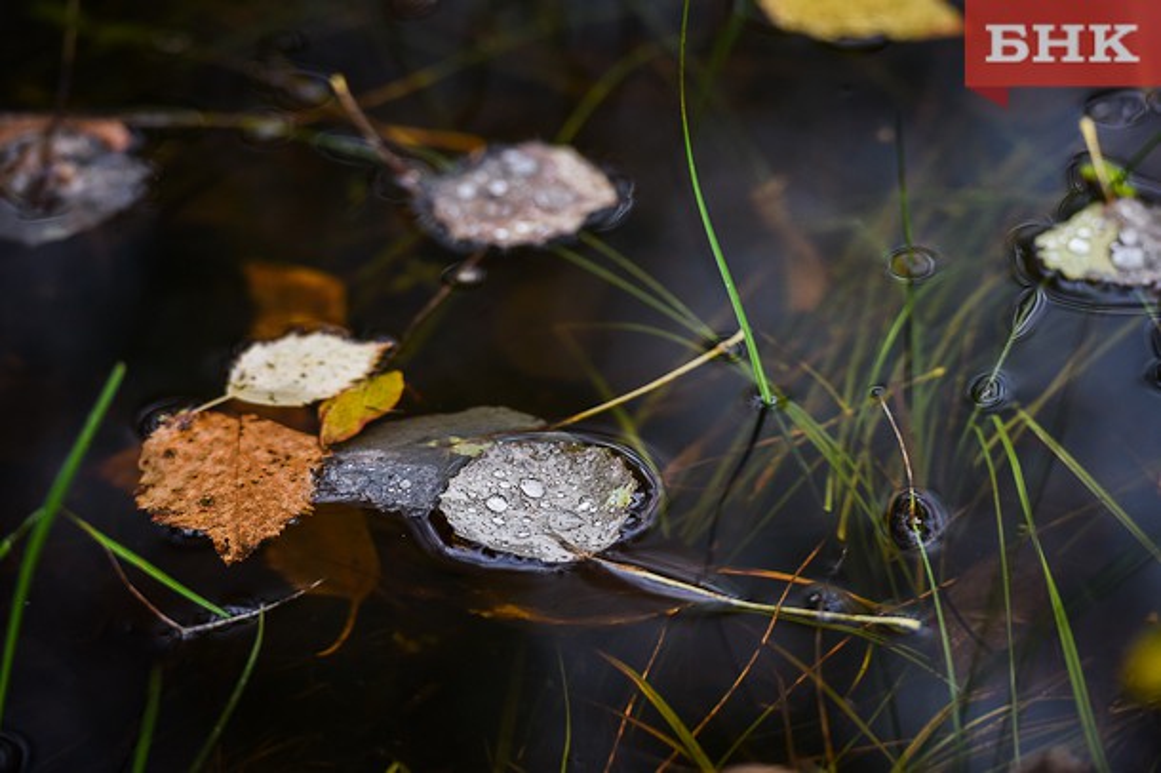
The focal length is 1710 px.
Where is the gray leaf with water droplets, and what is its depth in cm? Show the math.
Position in the image: (541, 499)
Opposite edges: (440, 501), (632, 497)
Size in pixels = sqrt((632 - 440)**2 + (501 - 497)**2) = 192 px
Physical size ~ 4.4 cm
Depth = focal length * physical size / size in pixels = 1710 * 4.4 / 192 = 39.2 cm
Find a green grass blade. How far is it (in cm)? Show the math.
Position in the image: (1007, 598)
Opposite edges: (977, 427), (1019, 766)
Size in pixels = sqrt((1019 - 977)**2 + (766 - 427)**2) = 342 px
Physical size ~ 7.6 cm
Depth = focal length * physical size / size in pixels = 1710 * 7.6 / 342 = 38.0 cm
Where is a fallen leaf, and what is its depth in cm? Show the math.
Position in the image: (227, 478)
Opposite edges: (141, 473), (313, 482)
Size in pixels = sqrt((313 - 141)**2 + (482 - 473)**2) = 172 px
Physical size ~ 4.1 cm
Depth = focal length * physical size / size in pixels = 1710 * 4.1 / 172 = 40.8 cm
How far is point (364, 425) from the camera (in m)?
0.416
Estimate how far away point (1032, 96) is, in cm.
49.5
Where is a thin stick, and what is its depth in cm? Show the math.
Position in the image: (655, 381)
Opposite edges: (552, 427), (745, 336)
Size in pixels = sqrt((745 - 552)**2 + (427 - 336)**2) = 213 px
Physical size ~ 5.4 cm
Depth = focal length * physical size / size in pixels = 1710 * 5.4 / 213 = 43.4 cm
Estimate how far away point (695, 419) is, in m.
0.419
